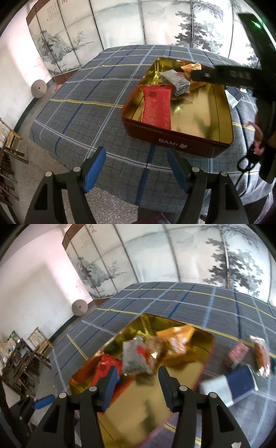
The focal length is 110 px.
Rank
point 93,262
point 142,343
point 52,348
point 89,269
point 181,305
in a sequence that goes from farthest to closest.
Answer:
point 52,348, point 89,269, point 93,262, point 181,305, point 142,343

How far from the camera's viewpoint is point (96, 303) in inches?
85.41

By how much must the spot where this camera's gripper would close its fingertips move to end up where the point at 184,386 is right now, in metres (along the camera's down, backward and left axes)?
(0.001, 0.055, -0.037)

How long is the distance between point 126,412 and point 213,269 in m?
1.038

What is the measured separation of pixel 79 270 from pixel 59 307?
1.261 metres

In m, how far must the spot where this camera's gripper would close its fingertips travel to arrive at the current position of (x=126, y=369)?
0.045

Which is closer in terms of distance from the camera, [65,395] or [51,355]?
[65,395]

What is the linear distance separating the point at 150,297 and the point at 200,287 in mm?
243

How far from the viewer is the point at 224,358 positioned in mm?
153

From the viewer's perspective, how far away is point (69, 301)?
2334 millimetres

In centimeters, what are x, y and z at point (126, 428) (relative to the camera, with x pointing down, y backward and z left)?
(14.5, -13.1, 1.8)

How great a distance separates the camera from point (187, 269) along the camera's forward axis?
727 millimetres

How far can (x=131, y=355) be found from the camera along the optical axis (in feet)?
0.587

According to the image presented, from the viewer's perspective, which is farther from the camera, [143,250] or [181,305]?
[143,250]

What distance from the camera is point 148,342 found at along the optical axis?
8.67 inches

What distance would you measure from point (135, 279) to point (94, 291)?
1096 millimetres

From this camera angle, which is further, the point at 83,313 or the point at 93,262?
the point at 83,313

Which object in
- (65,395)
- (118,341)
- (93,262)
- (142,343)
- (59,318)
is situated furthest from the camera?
(59,318)

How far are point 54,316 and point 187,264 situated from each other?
3049mm

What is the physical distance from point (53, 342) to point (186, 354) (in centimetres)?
315.4

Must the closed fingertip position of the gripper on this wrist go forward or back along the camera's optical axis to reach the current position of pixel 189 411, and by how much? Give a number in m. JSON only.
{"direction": "back", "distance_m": 0.080}

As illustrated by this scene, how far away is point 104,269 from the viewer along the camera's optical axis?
4.131 ft

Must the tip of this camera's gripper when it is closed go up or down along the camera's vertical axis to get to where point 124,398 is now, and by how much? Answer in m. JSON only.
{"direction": "down", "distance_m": 0.070}

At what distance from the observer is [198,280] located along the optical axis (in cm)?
74.1

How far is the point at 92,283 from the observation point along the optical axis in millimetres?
1653

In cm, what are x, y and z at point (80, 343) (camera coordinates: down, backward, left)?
(0.9, -35.3, 20.8)

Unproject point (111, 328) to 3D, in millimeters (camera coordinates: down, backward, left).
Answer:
(-41, -345, 85)
